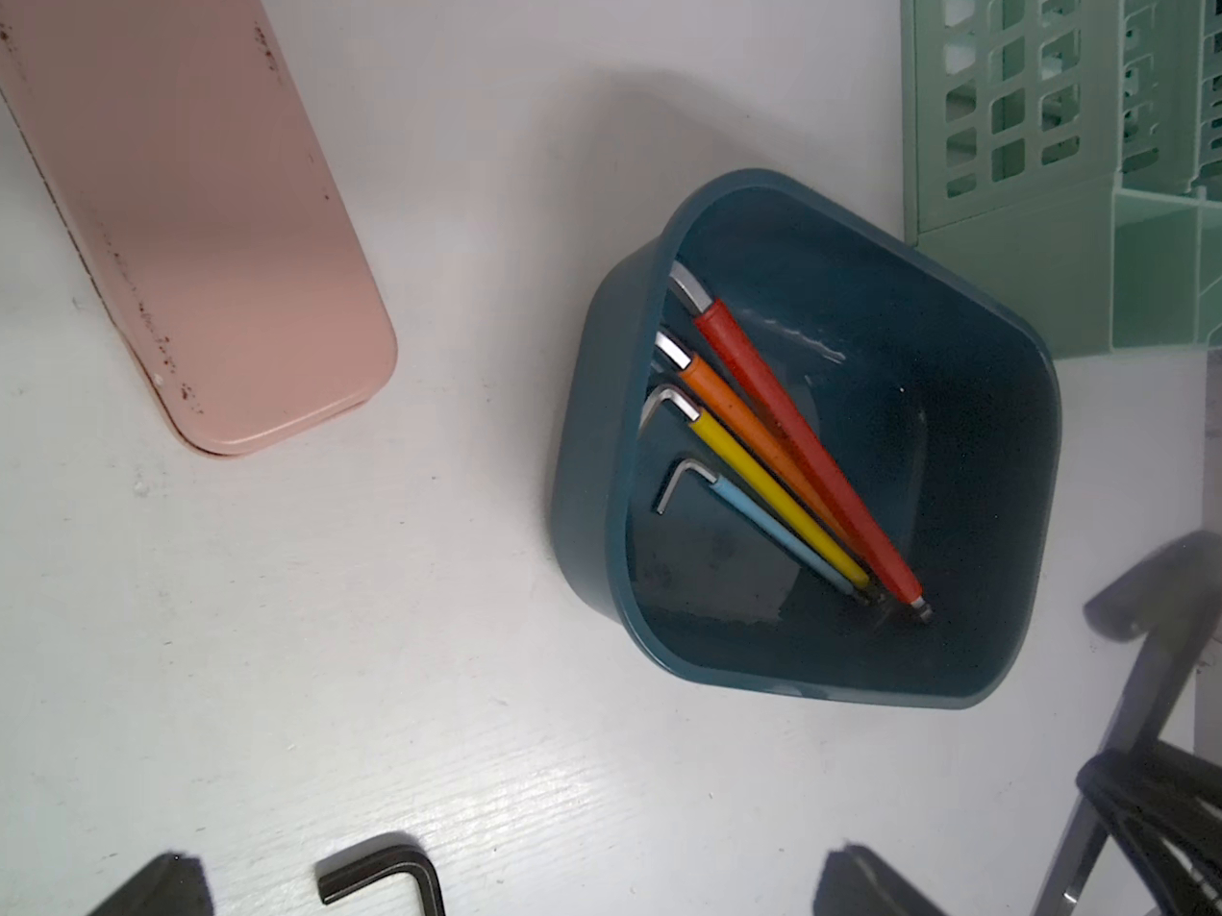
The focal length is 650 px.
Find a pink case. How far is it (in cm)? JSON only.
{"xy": [127, 38], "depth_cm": 16.8}
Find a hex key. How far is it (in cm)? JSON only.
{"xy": [396, 860], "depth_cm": 24.0}
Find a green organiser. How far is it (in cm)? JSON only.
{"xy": [1069, 227], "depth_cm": 28.9}
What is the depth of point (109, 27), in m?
0.166
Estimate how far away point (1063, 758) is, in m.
0.459
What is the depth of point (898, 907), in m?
0.080
